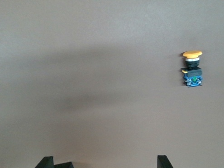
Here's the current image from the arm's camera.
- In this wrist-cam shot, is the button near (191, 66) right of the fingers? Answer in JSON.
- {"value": true}
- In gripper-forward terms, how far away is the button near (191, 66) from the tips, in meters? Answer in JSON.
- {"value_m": 0.239}
